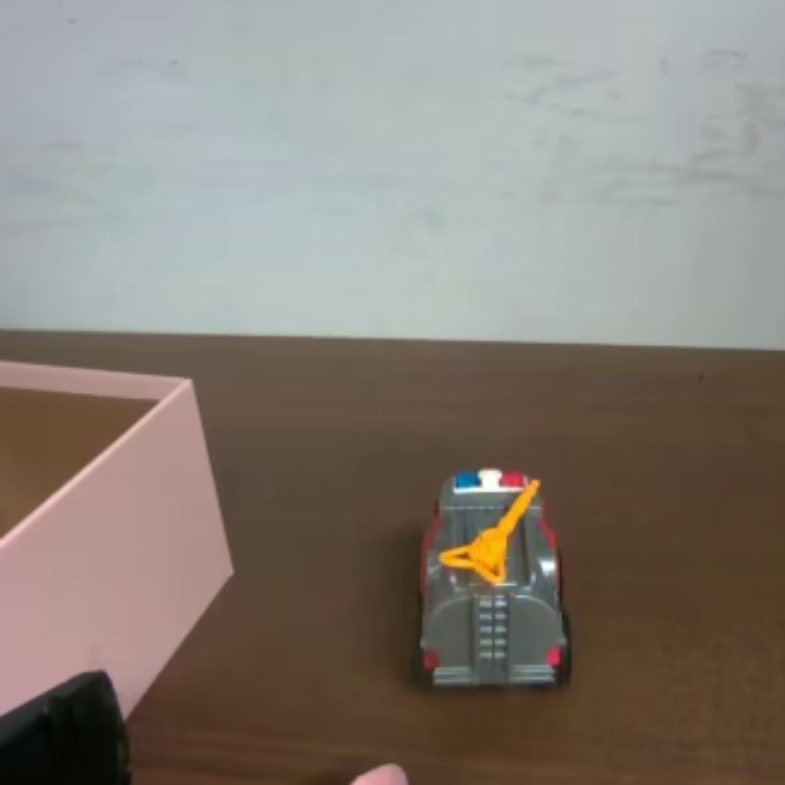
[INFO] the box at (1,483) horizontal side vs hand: left
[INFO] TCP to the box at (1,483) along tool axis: 24 cm
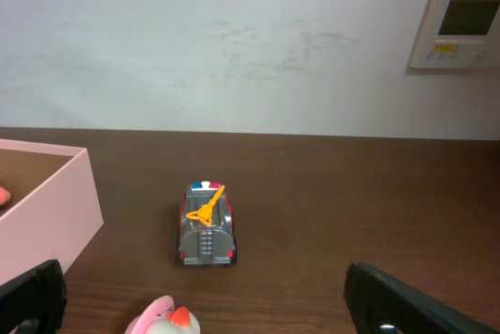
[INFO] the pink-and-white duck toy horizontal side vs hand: left
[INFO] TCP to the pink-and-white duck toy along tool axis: 8 cm
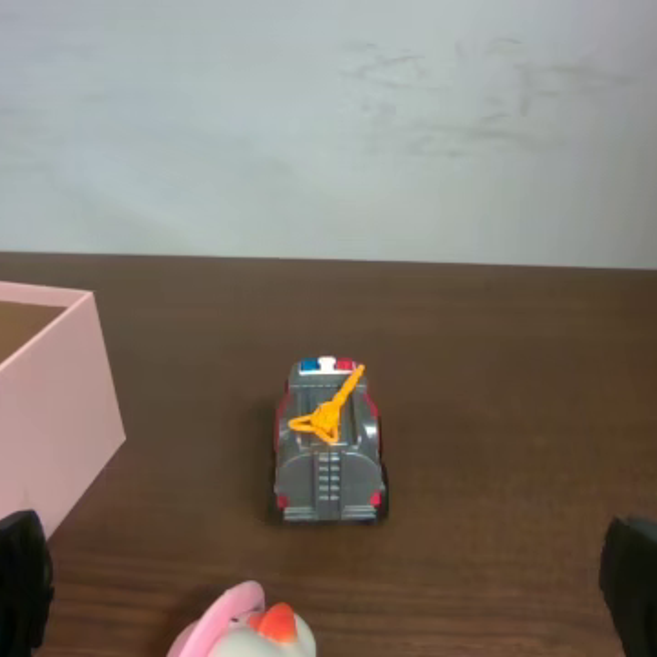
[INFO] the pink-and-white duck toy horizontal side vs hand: left
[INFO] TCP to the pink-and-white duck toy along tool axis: 8 cm
